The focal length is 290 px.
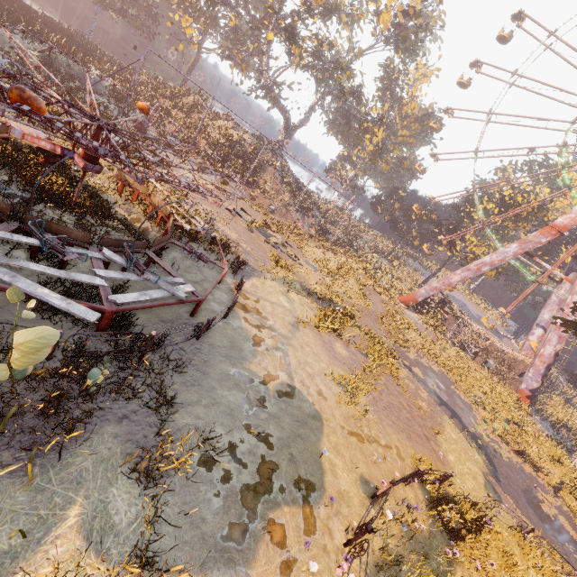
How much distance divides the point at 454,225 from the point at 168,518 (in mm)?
46156

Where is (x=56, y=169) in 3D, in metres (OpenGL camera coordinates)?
(-9.75, 4.98, -12.12)

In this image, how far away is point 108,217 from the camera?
37.0 ft

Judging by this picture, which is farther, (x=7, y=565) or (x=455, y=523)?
(x=455, y=523)

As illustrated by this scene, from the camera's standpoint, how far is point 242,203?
2800 cm

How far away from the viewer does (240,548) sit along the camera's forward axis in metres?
5.68

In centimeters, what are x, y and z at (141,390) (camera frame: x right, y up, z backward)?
(-339, -236, -664)

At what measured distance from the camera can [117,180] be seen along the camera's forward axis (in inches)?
581

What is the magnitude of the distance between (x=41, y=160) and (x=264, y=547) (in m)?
14.8

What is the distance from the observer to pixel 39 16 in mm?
33594

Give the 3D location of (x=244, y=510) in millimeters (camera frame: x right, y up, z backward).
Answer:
(-950, -4829, -6270)

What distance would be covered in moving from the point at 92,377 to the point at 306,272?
57.6ft

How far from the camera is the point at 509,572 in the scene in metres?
9.18

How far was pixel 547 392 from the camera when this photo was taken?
44.3 metres

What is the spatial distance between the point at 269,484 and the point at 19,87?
9.99 meters

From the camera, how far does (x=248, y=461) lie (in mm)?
7223

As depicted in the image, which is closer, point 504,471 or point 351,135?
point 504,471

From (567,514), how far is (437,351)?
13.6 metres

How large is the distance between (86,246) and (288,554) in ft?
30.8

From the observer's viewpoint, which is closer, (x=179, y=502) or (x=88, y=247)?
(x=179, y=502)

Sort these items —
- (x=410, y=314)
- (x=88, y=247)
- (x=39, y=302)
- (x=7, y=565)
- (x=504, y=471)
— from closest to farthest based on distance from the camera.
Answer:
(x=7, y=565) < (x=39, y=302) < (x=88, y=247) < (x=504, y=471) < (x=410, y=314)

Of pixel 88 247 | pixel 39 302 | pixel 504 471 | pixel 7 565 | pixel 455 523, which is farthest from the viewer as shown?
pixel 504 471

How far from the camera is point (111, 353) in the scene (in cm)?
730
